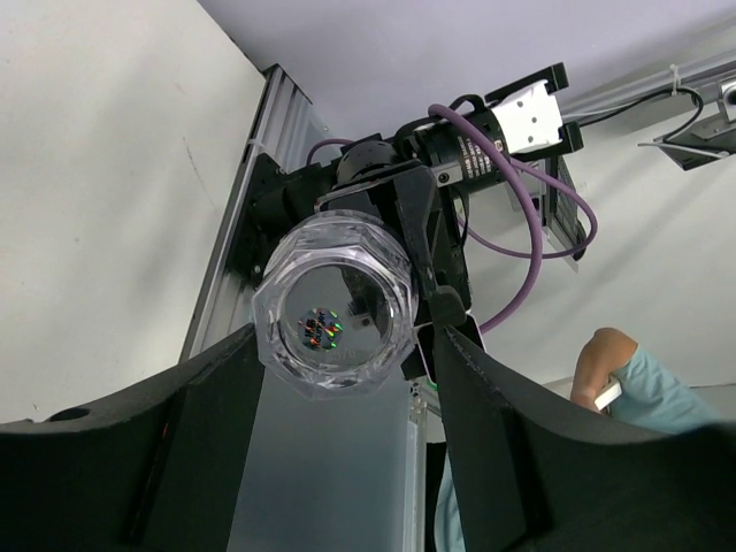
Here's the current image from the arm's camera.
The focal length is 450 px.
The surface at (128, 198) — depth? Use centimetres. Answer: 45.8cm
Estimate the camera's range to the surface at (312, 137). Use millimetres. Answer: 783mm
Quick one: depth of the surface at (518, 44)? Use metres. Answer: 0.673m
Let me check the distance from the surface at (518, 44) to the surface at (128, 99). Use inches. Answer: 21.5in
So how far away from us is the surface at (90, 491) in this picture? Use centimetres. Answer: 5.9cm
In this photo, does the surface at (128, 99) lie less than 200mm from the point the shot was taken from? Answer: no
